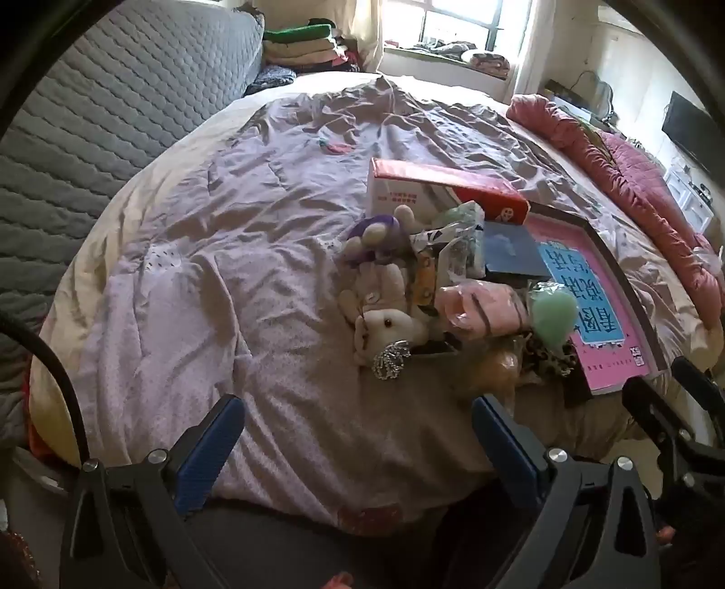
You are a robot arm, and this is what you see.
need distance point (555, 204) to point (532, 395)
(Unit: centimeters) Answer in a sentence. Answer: As the crow flies, point (555, 204) to point (532, 395) is 43.8 cm.
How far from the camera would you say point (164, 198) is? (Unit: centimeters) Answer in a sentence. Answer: The distance between the lens and point (164, 198) is 31.0 cm.
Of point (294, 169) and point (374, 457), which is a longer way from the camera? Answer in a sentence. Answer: Given point (294, 169) and point (374, 457), the farther one from the lens is point (294, 169).
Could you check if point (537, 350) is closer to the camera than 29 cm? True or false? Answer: true
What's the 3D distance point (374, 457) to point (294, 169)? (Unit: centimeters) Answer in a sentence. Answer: Point (374, 457) and point (294, 169) are 39.5 cm apart.
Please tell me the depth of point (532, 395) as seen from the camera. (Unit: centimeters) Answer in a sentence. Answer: The estimated depth of point (532, 395) from the camera is 20.4 cm.
